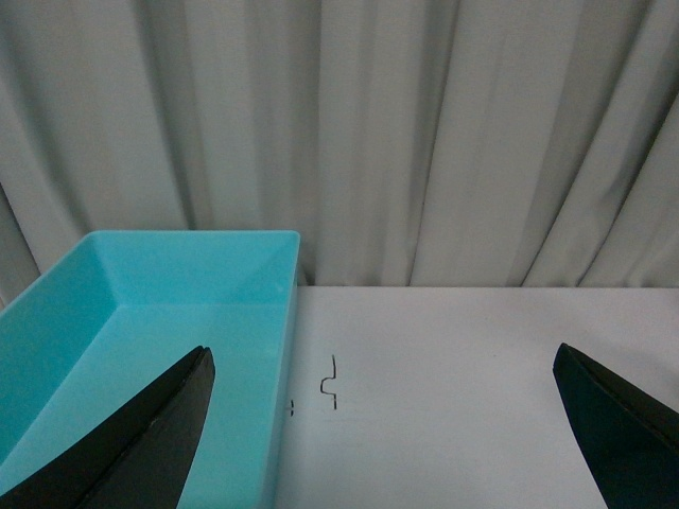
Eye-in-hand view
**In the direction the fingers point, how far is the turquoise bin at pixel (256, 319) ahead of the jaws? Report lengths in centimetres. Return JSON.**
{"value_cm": 32}

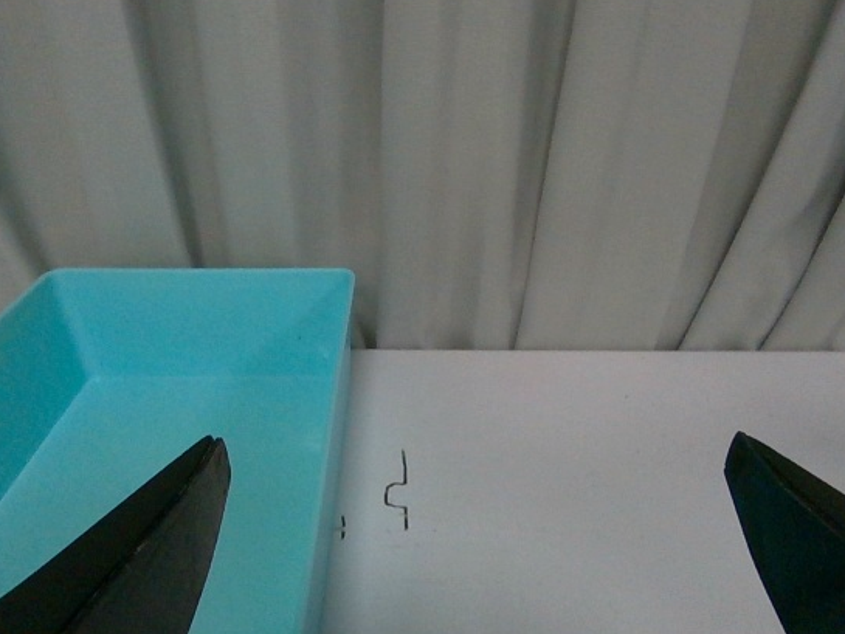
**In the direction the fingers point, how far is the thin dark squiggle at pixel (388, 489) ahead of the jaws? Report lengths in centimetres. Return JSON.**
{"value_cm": 23}

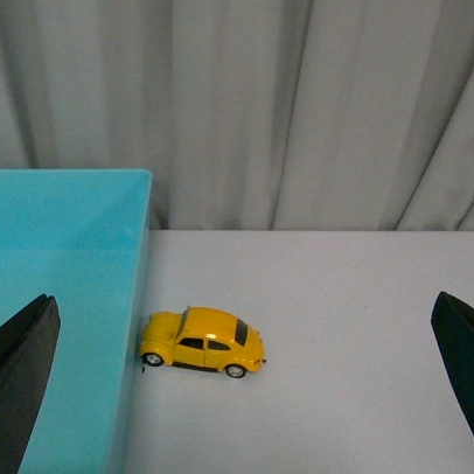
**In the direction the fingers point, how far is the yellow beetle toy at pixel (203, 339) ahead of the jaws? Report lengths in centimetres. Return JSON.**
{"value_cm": 19}

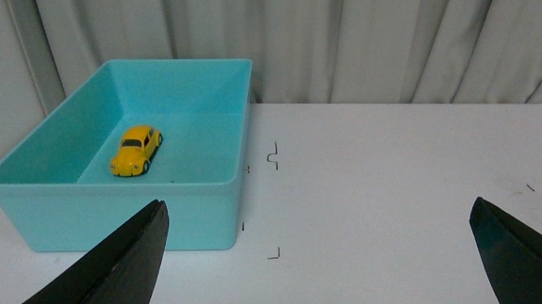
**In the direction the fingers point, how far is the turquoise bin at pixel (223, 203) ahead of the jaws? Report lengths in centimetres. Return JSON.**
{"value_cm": 19}

